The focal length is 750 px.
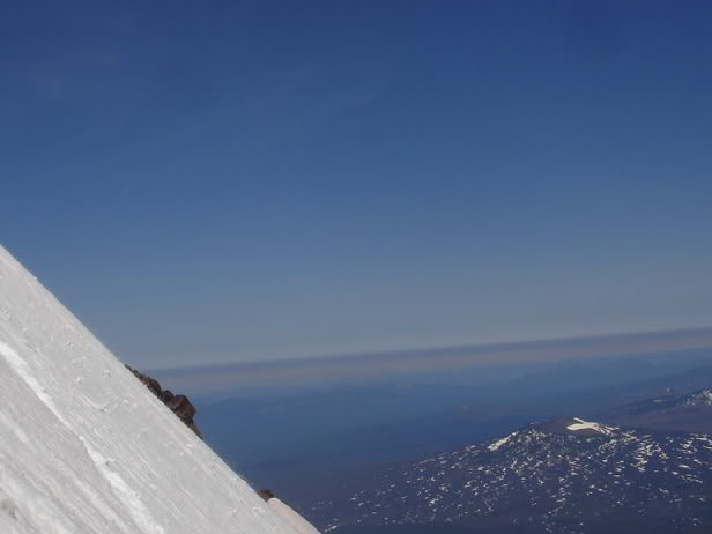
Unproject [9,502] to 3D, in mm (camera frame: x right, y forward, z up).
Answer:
(-2371, 4894, -1611)

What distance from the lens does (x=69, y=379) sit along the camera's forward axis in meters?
10.6

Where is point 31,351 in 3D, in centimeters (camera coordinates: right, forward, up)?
(-451, 997, -118)

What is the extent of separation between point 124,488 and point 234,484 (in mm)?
7332

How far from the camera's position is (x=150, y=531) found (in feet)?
24.0

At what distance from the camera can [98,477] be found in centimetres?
745

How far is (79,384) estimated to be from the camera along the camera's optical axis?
10.8 meters

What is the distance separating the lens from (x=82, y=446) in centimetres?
800

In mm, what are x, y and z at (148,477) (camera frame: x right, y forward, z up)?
(-2612, 9128, -2646)

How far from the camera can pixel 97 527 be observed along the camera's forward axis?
237 inches

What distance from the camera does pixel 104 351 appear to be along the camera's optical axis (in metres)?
16.0

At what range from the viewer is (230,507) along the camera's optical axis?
12136 mm

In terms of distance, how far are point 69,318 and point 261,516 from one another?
6075 millimetres

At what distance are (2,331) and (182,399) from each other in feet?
52.8

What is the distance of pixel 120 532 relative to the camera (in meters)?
6.48
